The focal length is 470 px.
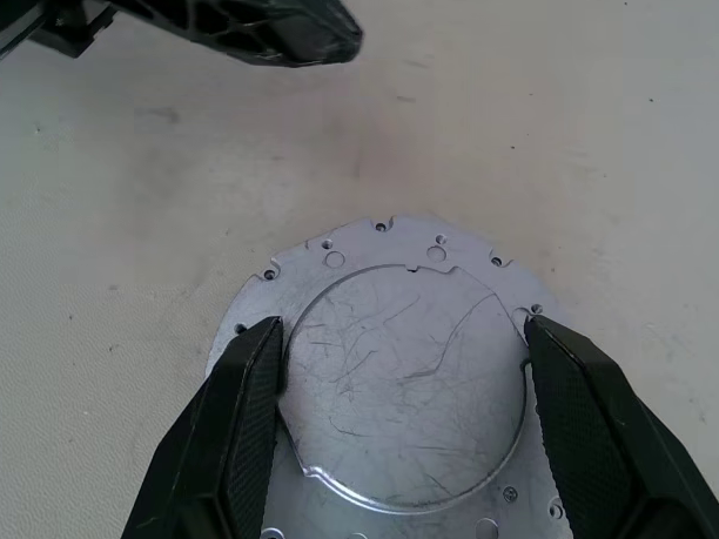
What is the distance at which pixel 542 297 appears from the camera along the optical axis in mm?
112

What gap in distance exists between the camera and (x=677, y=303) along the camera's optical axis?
152 mm

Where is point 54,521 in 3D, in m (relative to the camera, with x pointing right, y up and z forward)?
(-0.074, -0.062, 0.111)

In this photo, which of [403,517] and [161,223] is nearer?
[403,517]

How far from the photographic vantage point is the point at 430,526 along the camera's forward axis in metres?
0.087

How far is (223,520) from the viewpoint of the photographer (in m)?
0.062

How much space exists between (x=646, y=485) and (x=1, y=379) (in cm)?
14.9

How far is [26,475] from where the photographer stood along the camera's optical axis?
0.377ft

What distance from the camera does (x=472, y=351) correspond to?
101mm

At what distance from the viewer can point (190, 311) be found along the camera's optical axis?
0.447 ft

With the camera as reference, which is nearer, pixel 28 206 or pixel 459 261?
pixel 459 261

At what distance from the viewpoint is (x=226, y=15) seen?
95 mm

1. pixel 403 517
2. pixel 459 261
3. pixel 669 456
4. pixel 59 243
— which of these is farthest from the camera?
pixel 59 243

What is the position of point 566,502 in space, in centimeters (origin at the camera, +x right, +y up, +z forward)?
(3.6, -4.0, 7.9)

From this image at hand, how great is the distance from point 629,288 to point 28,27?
0.183 meters

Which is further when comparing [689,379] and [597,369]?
[689,379]

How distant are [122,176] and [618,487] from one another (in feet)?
0.519

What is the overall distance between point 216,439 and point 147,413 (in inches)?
2.68

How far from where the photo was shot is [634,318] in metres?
0.148

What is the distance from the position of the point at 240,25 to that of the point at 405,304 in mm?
71

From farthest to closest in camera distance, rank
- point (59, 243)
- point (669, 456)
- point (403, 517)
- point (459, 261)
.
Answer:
point (59, 243) > point (459, 261) > point (403, 517) > point (669, 456)

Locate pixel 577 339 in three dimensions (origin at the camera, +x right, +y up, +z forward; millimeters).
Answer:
(42, -14, 90)

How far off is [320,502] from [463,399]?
35 mm
